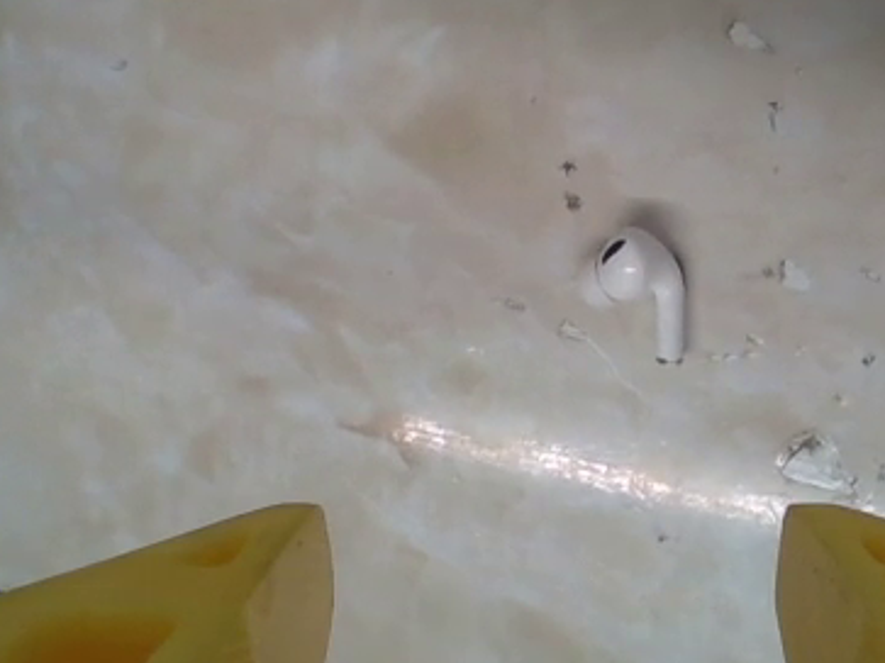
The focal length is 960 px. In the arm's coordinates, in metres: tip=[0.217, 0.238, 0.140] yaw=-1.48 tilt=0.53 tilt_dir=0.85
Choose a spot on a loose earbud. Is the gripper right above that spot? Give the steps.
Loose earbud: at (642, 281)
Spot straight below the gripper: (771, 304)
Offset right in the image ≈ -0.030 m
Offset up in the image ≈ 0.005 m
Image right, in the arm's axes = (cos(yaw), sin(yaw)) = (cos(-1.48), sin(-1.48)) = (0.091, -0.996)
Image up, in the arm's axes = (-sin(yaw), cos(yaw)) = (0.996, 0.091)
Move = offset right × image right + offset up × image up = -0.030 × (0.091, -0.996) + 0.005 × (0.996, 0.091) = (0.002, 0.030) m
Goal = tip + move = (0.217, 0.238) + (0.002, 0.030) = (0.219, 0.268) m
Length of the move = √(0.002² + 0.030²) = 0.030 m
Lined up (within 0.02 m)? 0.030 ≥ 0.02, so no
